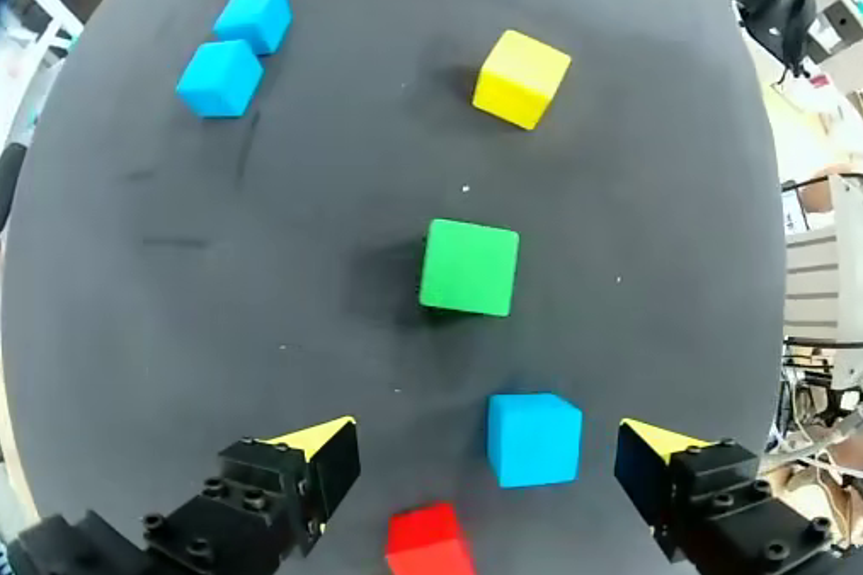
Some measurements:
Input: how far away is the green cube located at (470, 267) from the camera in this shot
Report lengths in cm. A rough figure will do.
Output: 12 cm.
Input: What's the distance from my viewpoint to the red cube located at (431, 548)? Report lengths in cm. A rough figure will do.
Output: 11 cm.
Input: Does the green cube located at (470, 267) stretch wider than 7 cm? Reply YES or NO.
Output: NO.
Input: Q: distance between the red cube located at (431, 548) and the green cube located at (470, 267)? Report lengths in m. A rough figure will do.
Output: 0.11 m.
